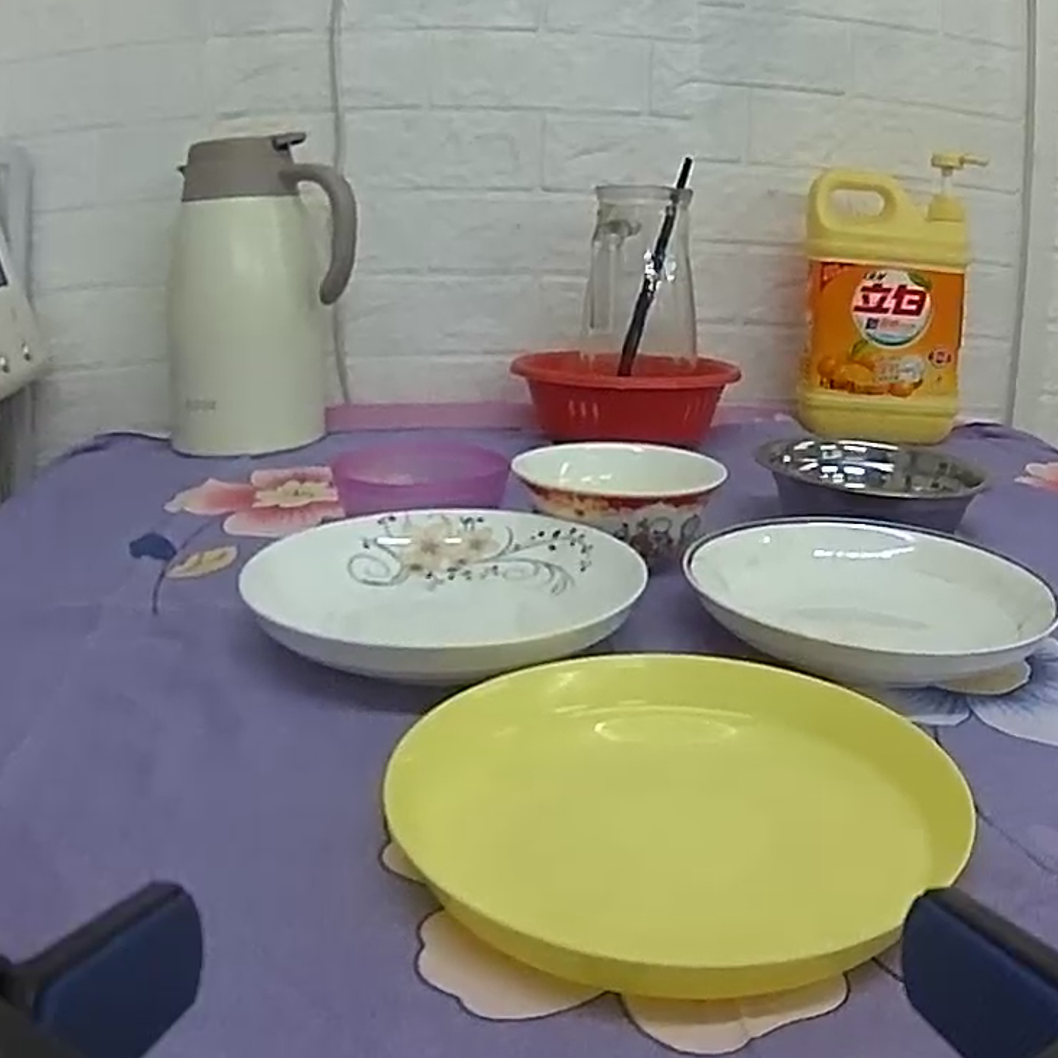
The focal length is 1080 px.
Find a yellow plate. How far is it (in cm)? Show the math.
Pixel: (679, 819)
Edge pixels: (387, 828), (977, 828)
Apparent size = 977 - 387 = 590 px
True size ≈ 17.3 cm
Depth = focal length * true size / apparent size = 1080 * 17.3 / 590 = 31.7 cm
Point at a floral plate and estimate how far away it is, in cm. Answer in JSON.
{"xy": [445, 592], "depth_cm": 50.9}
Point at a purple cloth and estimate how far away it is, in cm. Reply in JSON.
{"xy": [184, 715], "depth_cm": 39.6}
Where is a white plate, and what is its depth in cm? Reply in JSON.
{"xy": [874, 599], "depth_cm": 51.0}
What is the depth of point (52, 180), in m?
0.829
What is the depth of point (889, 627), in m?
0.486
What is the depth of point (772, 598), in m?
0.508
